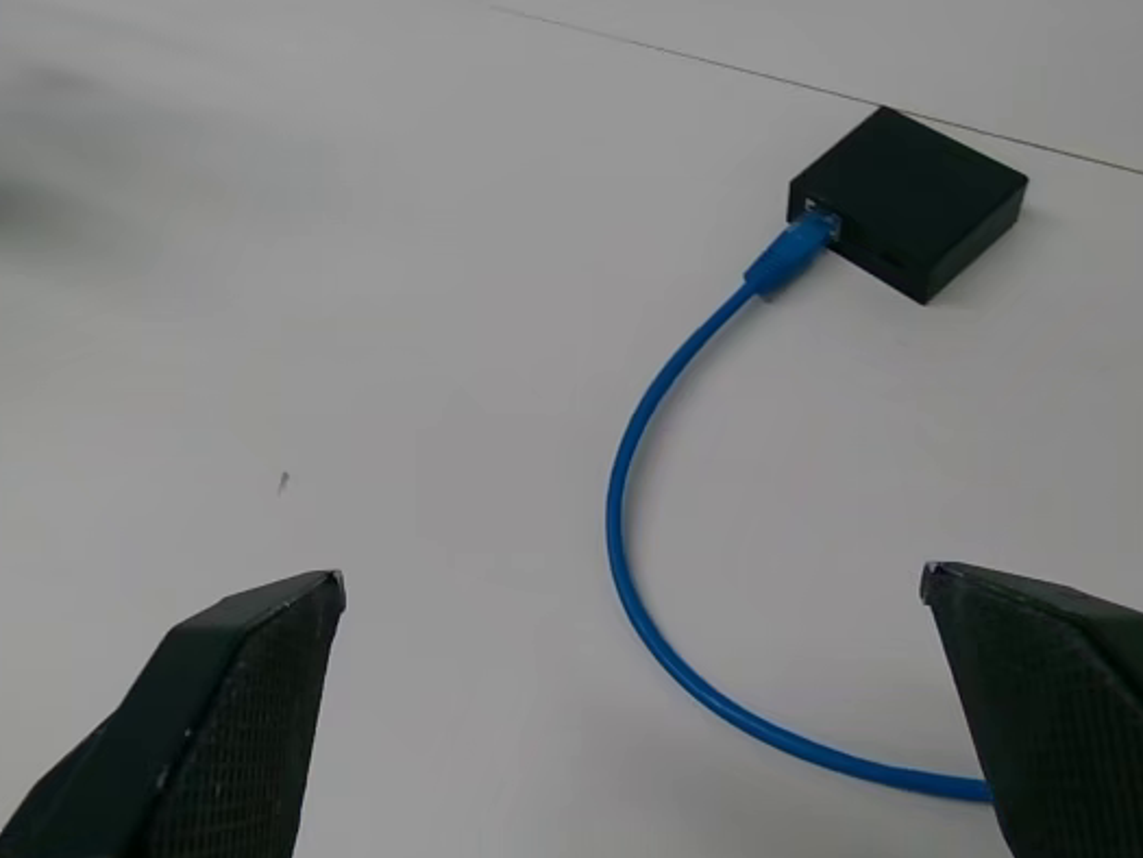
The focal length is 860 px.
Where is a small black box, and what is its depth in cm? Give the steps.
Location: (919, 203)
Endpoints: (828, 153), (987, 248)
Span in the image = √((987 - 828)² + (248 - 153)²) = 185 px
Actual span ≈ 5.8 cm
Depth = focal length · actual span / span in the image = 860 · 5.8 / 185 = 27.0 cm
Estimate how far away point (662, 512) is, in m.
0.24
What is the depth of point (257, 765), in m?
0.07
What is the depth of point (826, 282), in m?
0.27
